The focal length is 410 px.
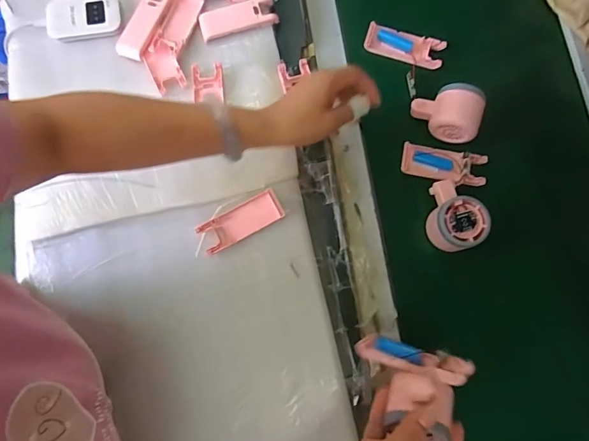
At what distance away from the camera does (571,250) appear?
67.0cm

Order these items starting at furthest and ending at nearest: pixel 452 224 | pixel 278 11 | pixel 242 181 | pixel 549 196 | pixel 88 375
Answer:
pixel 549 196, pixel 278 11, pixel 242 181, pixel 452 224, pixel 88 375

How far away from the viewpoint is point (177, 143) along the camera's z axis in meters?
0.39

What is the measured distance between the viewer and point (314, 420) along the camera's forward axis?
0.45 meters

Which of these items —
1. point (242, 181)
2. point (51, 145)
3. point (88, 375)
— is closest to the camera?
point (88, 375)

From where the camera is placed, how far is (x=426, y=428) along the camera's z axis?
0.34 meters

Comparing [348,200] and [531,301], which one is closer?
[348,200]

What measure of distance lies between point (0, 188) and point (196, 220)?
23.6 cm

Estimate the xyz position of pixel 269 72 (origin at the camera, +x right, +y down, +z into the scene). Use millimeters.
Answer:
(-33, -193, 534)

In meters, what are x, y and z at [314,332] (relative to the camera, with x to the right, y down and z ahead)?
(0.024, 0.131, 0.478)

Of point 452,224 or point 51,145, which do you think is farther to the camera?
point 452,224

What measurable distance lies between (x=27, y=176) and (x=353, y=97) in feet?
1.04

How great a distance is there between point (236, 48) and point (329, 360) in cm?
41.4

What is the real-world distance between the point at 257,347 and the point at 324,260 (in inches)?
5.15

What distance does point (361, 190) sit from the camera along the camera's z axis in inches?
20.15

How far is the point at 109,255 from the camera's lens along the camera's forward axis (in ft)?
1.63

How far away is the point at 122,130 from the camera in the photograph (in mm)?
362

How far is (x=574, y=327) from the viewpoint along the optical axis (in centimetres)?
65.5

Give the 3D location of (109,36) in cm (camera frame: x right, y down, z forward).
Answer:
(-24.7, -24.6, 54.6)

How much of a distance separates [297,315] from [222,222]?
145mm

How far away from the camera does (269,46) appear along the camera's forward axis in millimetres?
543

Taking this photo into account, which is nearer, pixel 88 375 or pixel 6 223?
pixel 88 375

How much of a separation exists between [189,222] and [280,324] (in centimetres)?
16.7
